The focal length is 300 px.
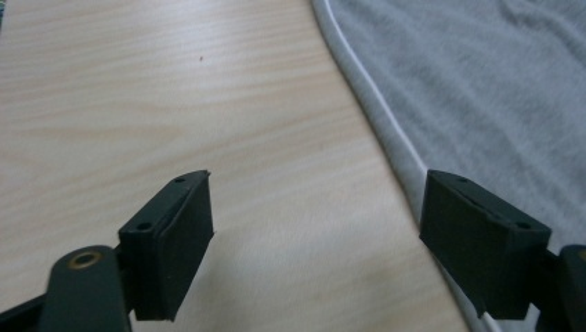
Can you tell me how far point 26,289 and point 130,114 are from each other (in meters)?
0.088

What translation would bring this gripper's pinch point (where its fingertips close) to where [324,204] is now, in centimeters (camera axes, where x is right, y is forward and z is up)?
(0.4, 2.2, -0.9)

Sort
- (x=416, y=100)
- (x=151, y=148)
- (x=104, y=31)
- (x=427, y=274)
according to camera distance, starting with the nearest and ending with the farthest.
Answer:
(x=427, y=274) < (x=151, y=148) < (x=416, y=100) < (x=104, y=31)

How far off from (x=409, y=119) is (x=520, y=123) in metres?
0.063

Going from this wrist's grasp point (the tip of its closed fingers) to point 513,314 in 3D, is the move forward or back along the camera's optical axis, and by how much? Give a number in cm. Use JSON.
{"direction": "back", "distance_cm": 4.3}

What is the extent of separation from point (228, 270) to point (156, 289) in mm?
53

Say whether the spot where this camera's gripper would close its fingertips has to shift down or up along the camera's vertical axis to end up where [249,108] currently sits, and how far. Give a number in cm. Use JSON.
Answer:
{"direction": "up", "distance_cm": 3.9}

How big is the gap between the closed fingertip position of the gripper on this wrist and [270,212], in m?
0.029

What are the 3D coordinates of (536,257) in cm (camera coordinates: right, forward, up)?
(5.5, 6.7, -2.0)

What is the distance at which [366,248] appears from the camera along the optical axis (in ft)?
0.415

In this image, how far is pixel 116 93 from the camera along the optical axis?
0.169 meters

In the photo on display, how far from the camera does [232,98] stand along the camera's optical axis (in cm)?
16.6

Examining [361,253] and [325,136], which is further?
[325,136]

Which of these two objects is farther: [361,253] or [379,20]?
[379,20]

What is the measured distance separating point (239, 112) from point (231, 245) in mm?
72

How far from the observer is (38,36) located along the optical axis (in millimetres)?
187

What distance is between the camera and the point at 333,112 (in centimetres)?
16.3

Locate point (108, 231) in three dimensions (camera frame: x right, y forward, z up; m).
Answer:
(-0.079, 0.128, -0.028)

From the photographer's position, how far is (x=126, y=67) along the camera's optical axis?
0.181 metres

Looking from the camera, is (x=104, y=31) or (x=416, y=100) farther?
(x=104, y=31)

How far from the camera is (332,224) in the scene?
13.1cm

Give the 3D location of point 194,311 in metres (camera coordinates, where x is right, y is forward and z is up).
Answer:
(-0.037, 0.112, -0.055)

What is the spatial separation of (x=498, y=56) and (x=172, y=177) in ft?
0.699

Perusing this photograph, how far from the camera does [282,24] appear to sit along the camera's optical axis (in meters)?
0.201

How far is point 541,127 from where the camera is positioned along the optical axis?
164 mm

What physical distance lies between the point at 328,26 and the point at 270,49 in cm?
4.2

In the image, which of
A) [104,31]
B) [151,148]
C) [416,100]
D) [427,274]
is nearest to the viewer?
[427,274]
